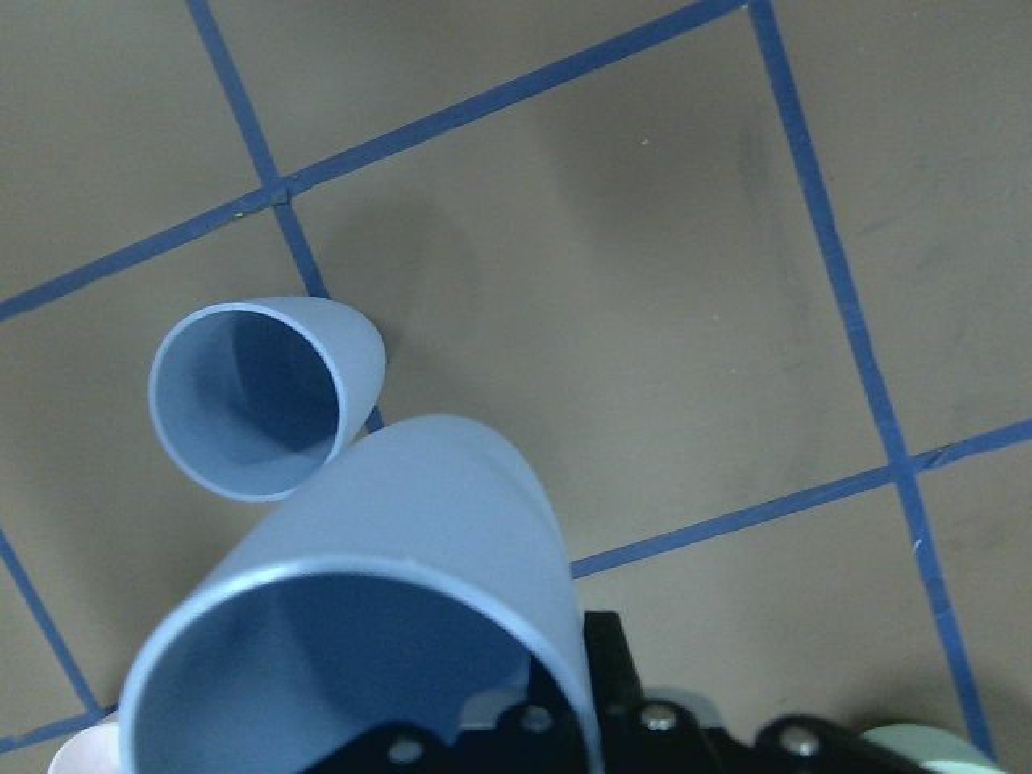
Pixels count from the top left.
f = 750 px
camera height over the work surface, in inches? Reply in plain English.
The lens's height over the work surface is 15 in.
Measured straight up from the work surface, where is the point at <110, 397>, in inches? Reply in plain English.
Measured up from the work surface, the point at <110, 397> is at 0 in.
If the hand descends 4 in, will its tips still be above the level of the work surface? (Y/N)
Y
